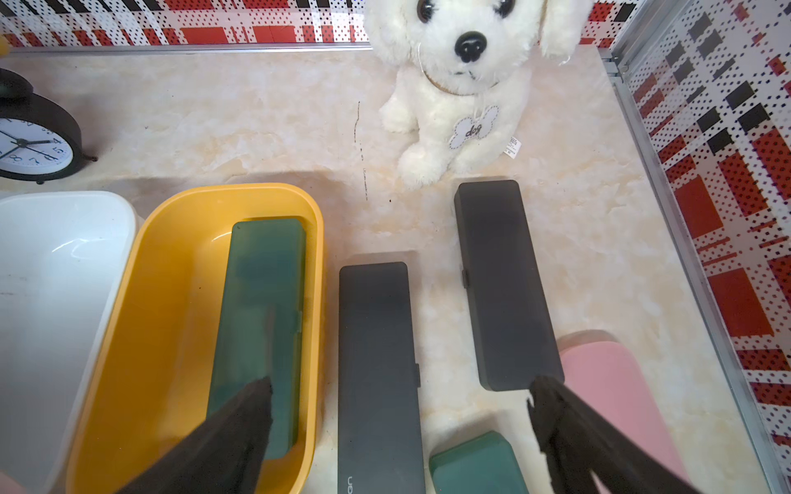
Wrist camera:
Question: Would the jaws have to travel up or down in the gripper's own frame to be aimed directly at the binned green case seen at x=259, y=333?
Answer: Move down.

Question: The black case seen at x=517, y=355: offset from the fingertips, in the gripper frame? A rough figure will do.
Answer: The hand-frame displacement from the fingertips to the black case seen at x=517, y=355 is 10 centimetres to the right, 11 centimetres down and 12 centimetres forward.

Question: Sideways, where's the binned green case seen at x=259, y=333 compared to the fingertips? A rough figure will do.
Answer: About 13 centimetres to the left, I think.

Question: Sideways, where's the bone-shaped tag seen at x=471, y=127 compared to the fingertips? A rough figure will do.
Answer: About 7 centimetres to the right, I think.

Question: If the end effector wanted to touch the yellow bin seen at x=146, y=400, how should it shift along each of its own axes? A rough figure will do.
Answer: You'd move 22 centimetres to the left, 13 centimetres down and 9 centimetres forward.

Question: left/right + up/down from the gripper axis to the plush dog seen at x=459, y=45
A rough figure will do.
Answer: To center the plush dog seen at x=459, y=45 on the tool axis, the gripper moves 4 centimetres to the right and 11 centimetres up.

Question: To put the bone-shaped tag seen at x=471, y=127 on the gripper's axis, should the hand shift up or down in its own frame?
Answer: Move up.

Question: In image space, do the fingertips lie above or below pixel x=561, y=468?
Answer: The fingertips appear above pixel x=561, y=468 in the camera image.

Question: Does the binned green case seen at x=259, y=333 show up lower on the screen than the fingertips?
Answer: No.

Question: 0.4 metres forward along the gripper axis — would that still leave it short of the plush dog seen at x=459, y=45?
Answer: no

